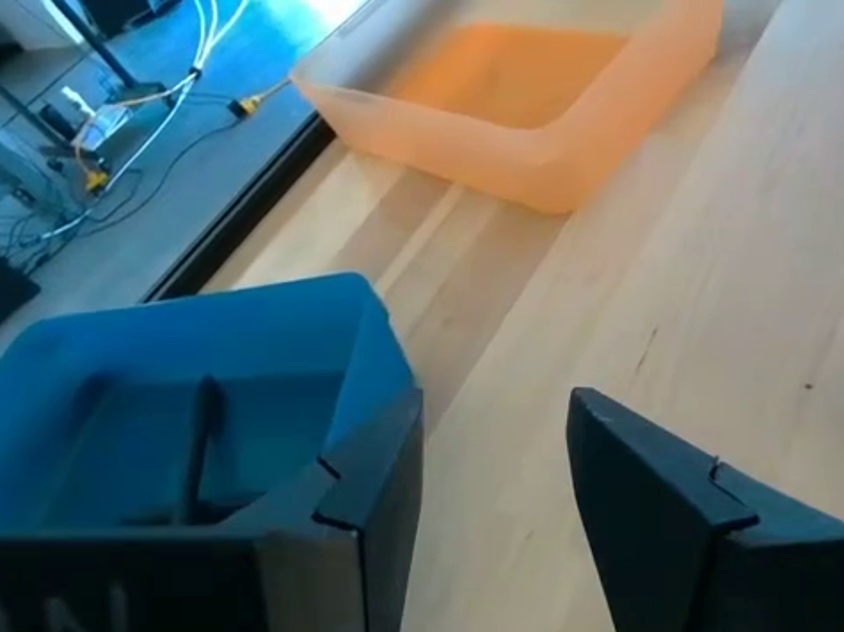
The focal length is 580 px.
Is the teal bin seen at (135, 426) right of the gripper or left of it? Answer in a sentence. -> Horizontally, the teal bin seen at (135, 426) is offset from the gripper to the left.
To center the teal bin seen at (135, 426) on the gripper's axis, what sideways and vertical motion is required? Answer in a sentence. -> The alignment correction needed for the teal bin seen at (135, 426) in gripper coordinates is 8.0 inches to the left and 5.0 inches down.
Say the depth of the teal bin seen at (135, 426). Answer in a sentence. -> The depth of the teal bin seen at (135, 426) is 14.1 inches.
